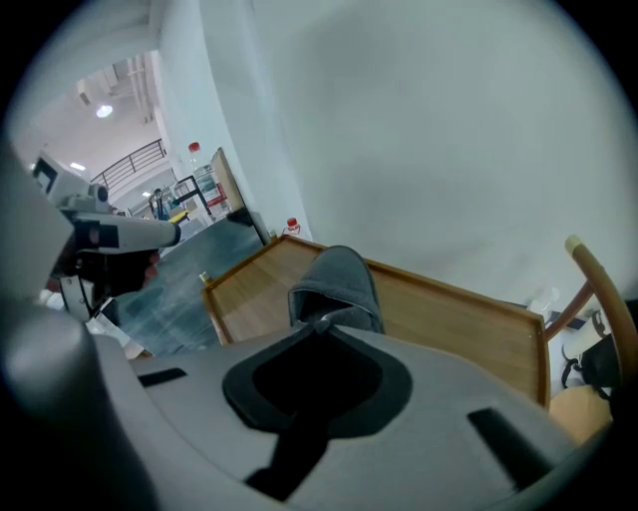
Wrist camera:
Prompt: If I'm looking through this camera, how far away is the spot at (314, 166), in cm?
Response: 41.9 centimeters

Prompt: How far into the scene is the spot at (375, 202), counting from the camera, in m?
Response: 0.373 meters

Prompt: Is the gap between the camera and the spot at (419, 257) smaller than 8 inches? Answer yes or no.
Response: No

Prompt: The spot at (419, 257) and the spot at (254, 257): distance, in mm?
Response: 470 millimeters

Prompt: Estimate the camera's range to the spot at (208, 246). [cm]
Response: 35.2 centimeters

